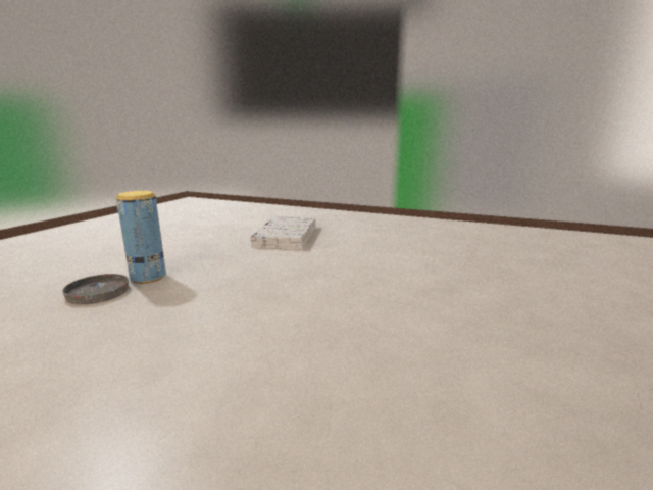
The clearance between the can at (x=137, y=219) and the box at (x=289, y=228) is 177 mm.
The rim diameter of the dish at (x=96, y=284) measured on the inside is 78 mm.
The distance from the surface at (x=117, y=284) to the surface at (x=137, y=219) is 104 mm.
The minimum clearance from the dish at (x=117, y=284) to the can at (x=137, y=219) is 6 mm.
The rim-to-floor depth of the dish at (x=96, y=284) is 10 mm.
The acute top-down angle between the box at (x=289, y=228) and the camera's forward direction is 7 deg.
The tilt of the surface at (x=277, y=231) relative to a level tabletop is 0 deg.
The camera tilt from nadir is 73 deg.
